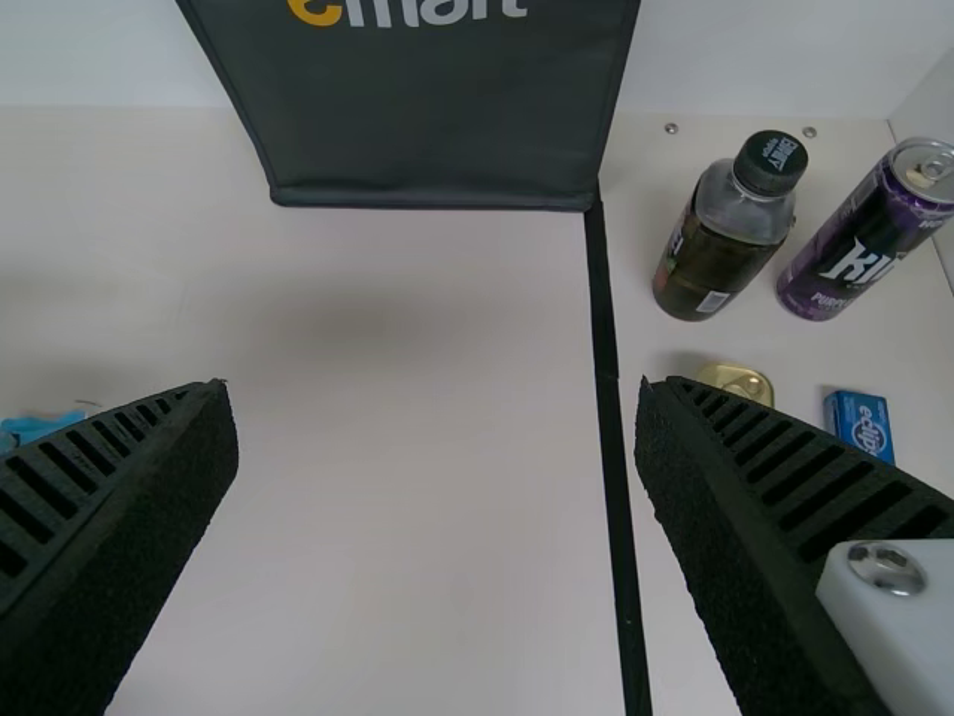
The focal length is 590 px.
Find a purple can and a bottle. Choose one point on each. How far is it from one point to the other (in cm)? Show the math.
Purple can: pixel (902, 202), depth ≈ 36.6 cm
Bottle: pixel (737, 217), depth ≈ 38.4 cm
Gap across the image ≈ 9.8 cm
Depth gap = 38.4 - 36.6 = 1.8 cm
Total distance = sqrt(gap across the image^2 + depth gap^2) = sqrt(9.8^2 + 1.8^2) = 10.0 cm
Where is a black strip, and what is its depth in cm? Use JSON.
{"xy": [634, 664], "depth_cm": 38.9}
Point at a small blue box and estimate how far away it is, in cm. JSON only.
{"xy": [856, 416], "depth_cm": 43.3}
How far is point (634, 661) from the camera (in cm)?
39.0
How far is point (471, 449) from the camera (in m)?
0.450
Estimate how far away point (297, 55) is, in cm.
40.9
